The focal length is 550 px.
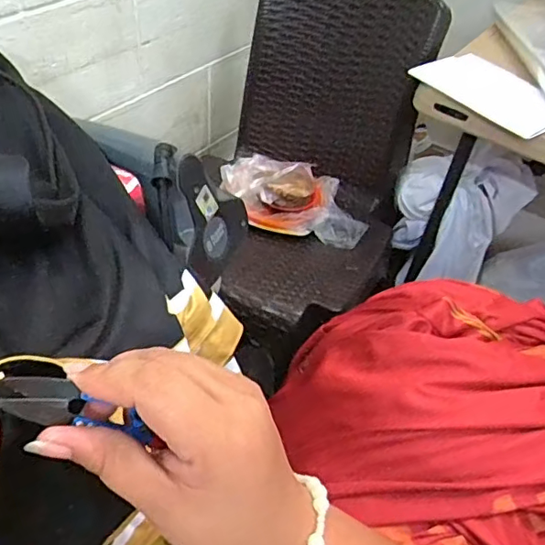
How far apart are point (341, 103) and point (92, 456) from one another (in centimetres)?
93.3

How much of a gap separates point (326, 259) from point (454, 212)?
24.3 centimetres

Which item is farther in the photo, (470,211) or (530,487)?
(470,211)

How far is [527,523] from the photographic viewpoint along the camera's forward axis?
1.678ft

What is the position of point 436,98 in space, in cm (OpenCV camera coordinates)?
(24.9, -26.5, 83.3)

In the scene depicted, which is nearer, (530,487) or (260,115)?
(530,487)

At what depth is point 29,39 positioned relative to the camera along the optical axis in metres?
0.748

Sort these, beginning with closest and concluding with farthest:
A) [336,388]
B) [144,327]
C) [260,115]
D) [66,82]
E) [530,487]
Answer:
1. [144,327]
2. [530,487]
3. [336,388]
4. [66,82]
5. [260,115]

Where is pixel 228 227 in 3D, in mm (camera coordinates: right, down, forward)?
(-41, -42, 511)

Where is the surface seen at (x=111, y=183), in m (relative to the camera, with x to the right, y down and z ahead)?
(-0.128, -0.070, 0.426)

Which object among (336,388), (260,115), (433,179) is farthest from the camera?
(260,115)

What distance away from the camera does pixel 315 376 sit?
0.594 metres

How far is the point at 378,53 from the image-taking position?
3.211 ft

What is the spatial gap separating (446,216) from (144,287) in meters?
0.748

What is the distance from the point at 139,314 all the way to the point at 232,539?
0.546ft

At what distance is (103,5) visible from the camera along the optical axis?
0.814m

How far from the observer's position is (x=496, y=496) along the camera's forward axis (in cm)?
49.5

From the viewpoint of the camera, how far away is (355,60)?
3.298 feet

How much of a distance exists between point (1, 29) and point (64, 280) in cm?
54.8

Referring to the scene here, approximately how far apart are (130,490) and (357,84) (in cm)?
92.5

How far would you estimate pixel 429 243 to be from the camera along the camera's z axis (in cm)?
104.3

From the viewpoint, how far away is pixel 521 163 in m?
1.084

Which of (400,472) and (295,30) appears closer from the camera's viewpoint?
(400,472)
